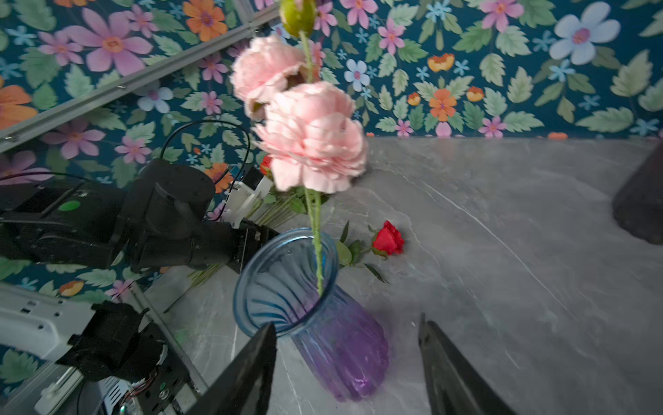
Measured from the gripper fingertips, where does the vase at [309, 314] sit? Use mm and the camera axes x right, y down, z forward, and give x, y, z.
(-26, 28, 76)

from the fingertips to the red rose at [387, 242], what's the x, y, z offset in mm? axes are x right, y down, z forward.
(75, 22, 324)

